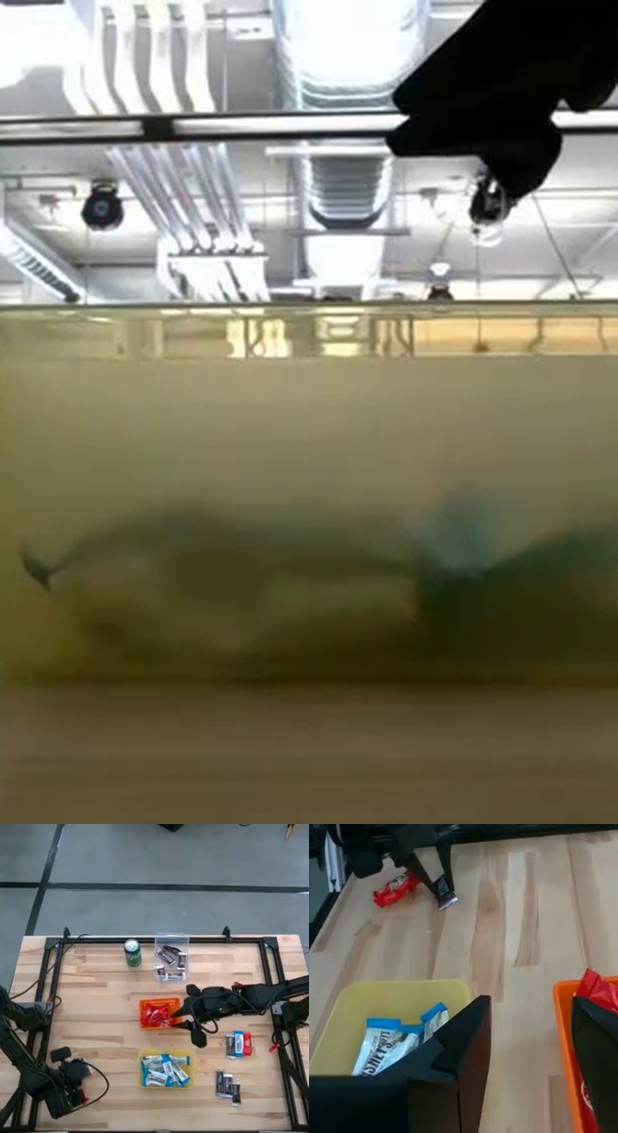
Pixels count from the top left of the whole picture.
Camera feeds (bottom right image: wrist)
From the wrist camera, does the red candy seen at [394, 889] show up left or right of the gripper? Left
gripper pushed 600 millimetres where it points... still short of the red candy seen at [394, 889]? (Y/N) N
